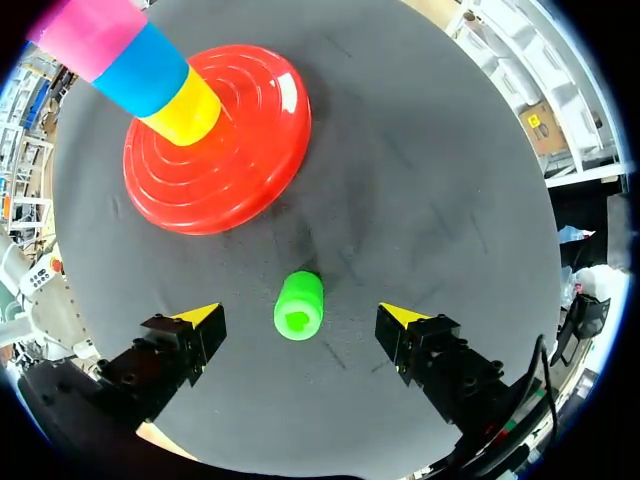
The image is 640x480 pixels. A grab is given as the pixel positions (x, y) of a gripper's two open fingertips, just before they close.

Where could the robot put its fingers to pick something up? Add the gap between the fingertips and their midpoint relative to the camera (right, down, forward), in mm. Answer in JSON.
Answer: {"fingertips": [[266, 288], [339, 305]], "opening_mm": 45, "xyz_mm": [-3, 38, 123]}

